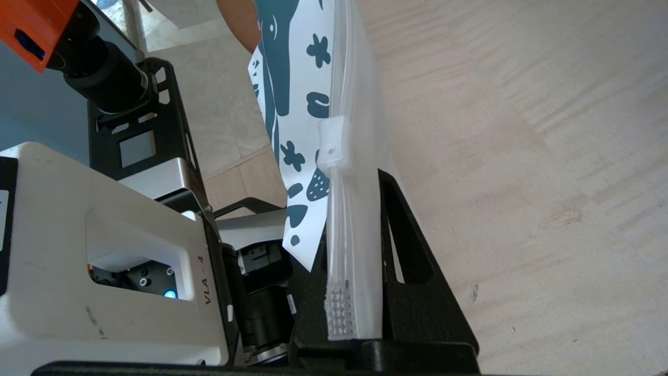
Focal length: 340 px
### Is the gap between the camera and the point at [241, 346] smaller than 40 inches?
yes

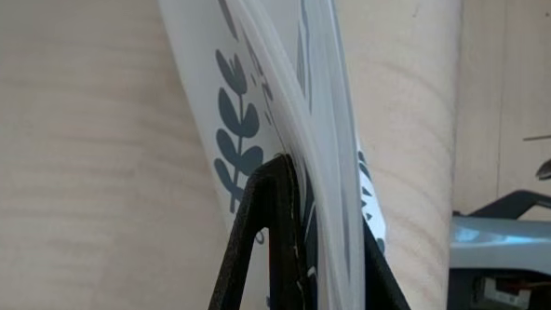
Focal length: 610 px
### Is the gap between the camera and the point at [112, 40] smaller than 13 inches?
yes

